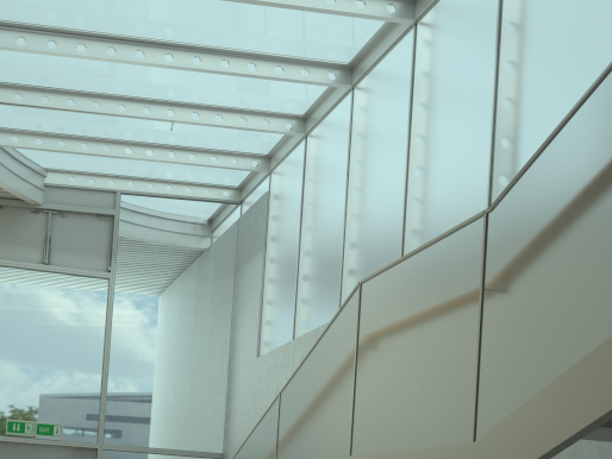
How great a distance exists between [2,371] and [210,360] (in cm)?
315

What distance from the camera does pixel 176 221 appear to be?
16.2 meters

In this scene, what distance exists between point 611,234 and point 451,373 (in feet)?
4.03

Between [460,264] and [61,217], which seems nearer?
[460,264]

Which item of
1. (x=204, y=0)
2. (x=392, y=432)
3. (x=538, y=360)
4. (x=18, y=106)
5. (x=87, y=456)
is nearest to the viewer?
(x=538, y=360)

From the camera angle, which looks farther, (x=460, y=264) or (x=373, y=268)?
(x=373, y=268)

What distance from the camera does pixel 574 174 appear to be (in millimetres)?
3869

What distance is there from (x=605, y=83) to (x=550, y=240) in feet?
1.87

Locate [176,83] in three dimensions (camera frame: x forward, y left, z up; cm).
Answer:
(1236, 150, 162)

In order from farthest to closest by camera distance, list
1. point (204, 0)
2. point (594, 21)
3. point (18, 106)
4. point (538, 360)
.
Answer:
1. point (18, 106)
2. point (204, 0)
3. point (594, 21)
4. point (538, 360)

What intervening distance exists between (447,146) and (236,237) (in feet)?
25.4

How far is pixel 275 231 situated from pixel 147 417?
3.59 metres

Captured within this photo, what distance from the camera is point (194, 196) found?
16353mm

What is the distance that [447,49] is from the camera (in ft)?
30.9

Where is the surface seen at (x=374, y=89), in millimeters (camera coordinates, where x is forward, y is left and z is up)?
(11143, -700, 1382)

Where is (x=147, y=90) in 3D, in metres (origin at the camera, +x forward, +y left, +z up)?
(12.58, 1.88, 1.57)

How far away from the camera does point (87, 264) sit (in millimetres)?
15655

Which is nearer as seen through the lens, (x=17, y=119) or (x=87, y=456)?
(x=17, y=119)

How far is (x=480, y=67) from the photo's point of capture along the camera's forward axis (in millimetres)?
8693

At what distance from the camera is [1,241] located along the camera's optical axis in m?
15.3

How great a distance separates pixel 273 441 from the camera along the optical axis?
7197 mm

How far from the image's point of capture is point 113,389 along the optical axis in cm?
1524

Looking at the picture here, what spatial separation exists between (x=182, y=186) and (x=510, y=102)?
29.5ft
